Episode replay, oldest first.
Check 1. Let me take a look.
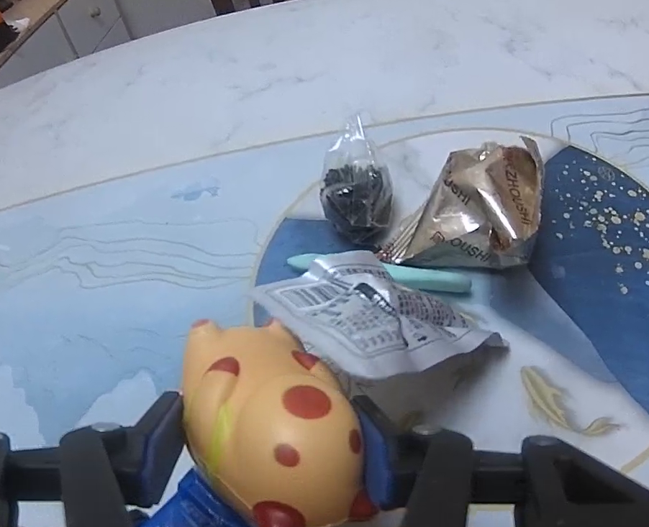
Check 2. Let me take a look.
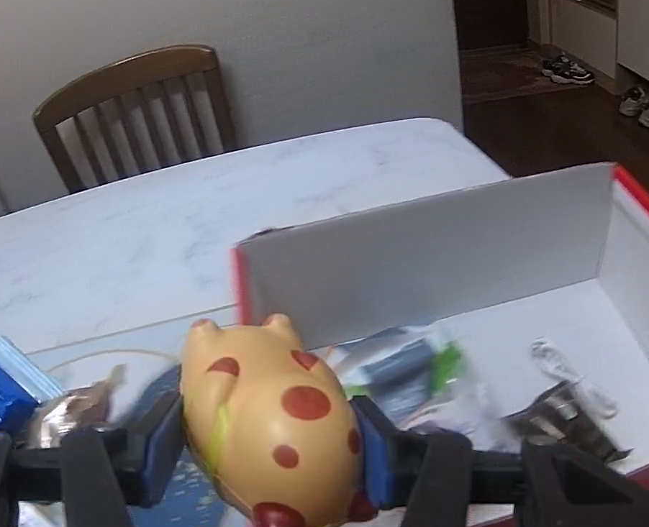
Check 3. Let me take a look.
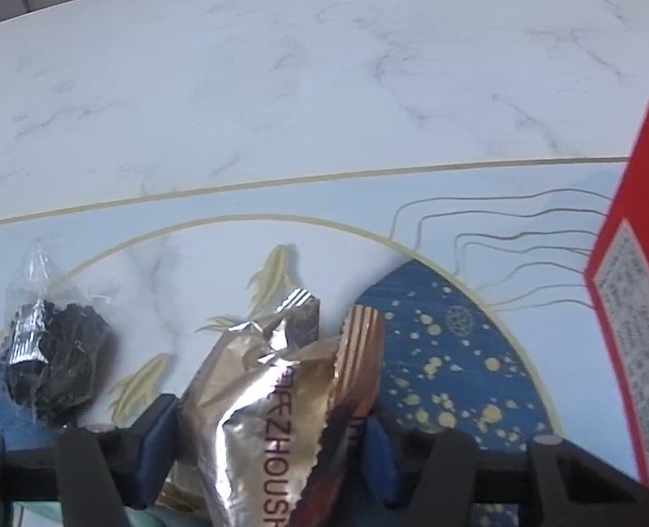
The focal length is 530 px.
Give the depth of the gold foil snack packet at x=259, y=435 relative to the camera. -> 10.9 cm.
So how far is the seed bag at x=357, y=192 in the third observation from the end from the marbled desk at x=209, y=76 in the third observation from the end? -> 27.9 cm.
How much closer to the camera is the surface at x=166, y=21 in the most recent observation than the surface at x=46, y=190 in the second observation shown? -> 92.3 cm.
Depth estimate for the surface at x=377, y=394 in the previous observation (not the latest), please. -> 31.5 cm.
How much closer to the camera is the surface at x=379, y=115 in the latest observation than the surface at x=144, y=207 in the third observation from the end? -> 7.3 cm.
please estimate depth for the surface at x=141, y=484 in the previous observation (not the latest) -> 9.2 cm.
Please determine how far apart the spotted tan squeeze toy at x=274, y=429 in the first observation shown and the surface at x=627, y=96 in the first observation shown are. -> 37.7 cm.
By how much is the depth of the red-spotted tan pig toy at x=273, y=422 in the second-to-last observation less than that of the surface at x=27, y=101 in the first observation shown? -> 45.2 cm.
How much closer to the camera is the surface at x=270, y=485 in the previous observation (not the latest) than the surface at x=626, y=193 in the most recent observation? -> 5.8 cm.
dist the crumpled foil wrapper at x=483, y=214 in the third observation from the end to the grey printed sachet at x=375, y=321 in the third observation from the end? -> 7.7 cm.
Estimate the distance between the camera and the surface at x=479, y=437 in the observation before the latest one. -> 27.2 cm.
